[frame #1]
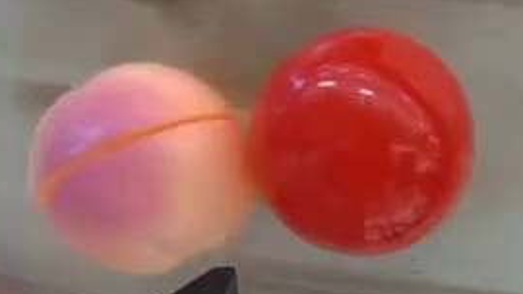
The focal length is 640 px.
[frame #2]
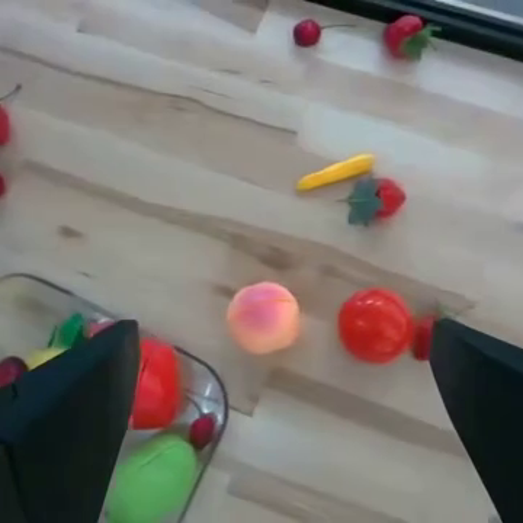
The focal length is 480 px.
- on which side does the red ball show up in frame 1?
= right
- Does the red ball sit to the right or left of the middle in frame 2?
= right
